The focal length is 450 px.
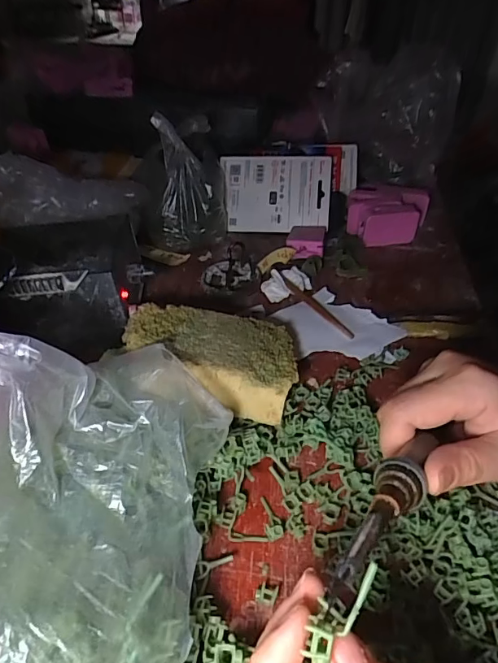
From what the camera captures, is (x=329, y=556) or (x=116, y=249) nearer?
(x=329, y=556)

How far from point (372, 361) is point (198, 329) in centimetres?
17.7

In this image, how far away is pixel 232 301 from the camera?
509 millimetres

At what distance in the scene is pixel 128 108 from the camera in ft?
2.17

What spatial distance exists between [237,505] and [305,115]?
2.190ft

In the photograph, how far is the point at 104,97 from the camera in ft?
2.17

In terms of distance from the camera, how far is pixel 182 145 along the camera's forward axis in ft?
1.77

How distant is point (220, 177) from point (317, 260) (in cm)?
18.3

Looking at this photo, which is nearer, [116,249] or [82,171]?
[116,249]

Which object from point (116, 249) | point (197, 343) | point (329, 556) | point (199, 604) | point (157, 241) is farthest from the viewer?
point (157, 241)

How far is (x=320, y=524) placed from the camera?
0.32 m

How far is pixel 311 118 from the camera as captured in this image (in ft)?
2.56

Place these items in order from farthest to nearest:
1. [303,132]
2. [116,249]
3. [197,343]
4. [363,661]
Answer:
[303,132]
[116,249]
[197,343]
[363,661]

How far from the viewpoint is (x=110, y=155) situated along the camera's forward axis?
0.69m

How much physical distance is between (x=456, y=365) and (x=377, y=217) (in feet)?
1.30

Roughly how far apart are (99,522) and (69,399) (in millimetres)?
74

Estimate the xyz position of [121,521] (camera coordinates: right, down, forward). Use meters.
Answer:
(-0.068, 0.102, 0.244)

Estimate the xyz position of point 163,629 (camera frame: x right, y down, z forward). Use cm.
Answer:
(-4.0, 14.0, 21.3)

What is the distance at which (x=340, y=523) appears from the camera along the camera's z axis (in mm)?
312

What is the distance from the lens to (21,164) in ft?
1.62

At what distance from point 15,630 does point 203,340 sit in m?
0.23

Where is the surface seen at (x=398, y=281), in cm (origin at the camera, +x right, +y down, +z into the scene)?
(18.6, -6.2, 56.5)

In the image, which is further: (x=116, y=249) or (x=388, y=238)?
(x=388, y=238)
